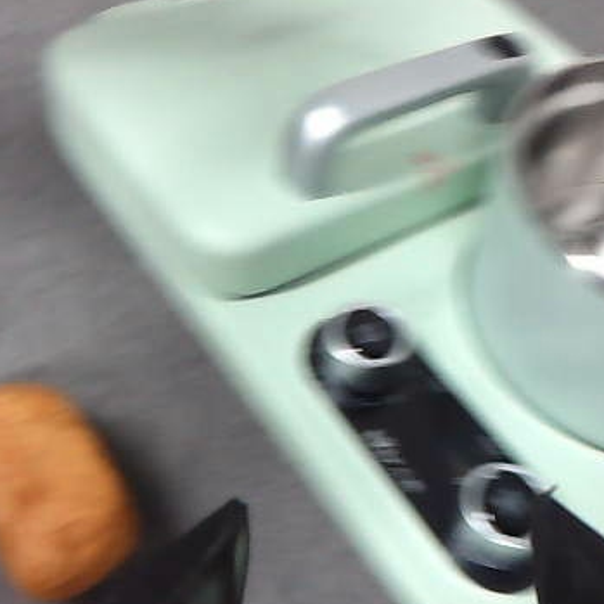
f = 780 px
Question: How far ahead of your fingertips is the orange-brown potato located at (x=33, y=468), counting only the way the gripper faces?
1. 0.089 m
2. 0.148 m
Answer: 2

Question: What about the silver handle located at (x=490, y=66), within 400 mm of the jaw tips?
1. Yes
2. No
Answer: 1

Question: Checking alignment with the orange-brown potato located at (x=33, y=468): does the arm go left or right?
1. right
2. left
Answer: 2

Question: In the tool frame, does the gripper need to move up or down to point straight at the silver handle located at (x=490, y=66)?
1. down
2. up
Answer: 2

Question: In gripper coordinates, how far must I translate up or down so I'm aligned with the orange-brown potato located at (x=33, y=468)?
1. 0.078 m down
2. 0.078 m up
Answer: 1

